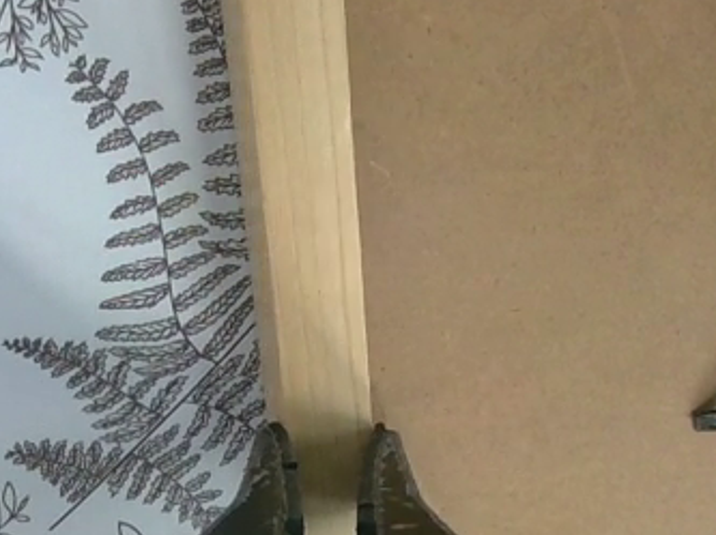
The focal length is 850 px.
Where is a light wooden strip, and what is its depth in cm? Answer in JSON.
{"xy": [289, 149], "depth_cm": 12.9}
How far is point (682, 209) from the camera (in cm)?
16.4
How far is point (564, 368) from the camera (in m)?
0.167
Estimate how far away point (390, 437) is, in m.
0.141
